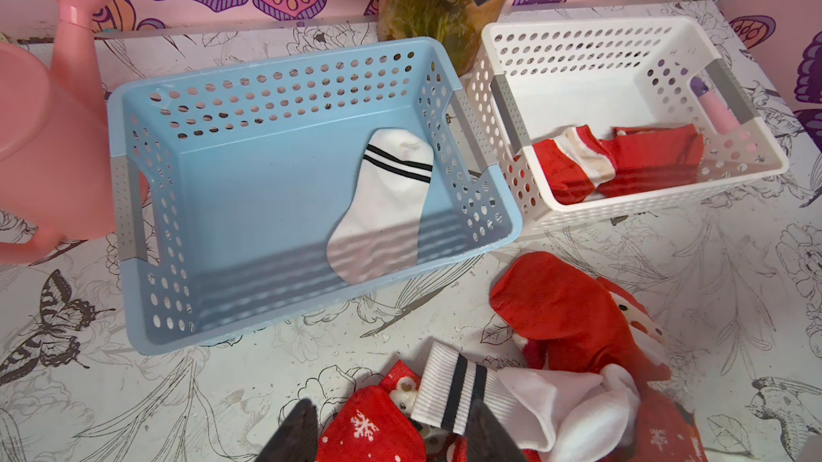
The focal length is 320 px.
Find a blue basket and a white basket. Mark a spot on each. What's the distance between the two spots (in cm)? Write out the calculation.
Blue basket: at (244, 141), depth ≈ 34.7 cm
White basket: at (605, 73), depth ≈ 44.5 cm
Offset across the image ≈ 47.6 cm
Depth offset = 44.5 − 34.7 = 9.8 cm
Distance = √(offset across the image² + depth offset²) = √(47.6² + 9.8²) = 48.6 cm
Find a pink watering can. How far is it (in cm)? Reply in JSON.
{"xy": [32, 146], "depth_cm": 20.8}
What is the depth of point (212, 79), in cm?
27.9
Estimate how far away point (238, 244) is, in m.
0.31
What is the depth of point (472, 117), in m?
0.29
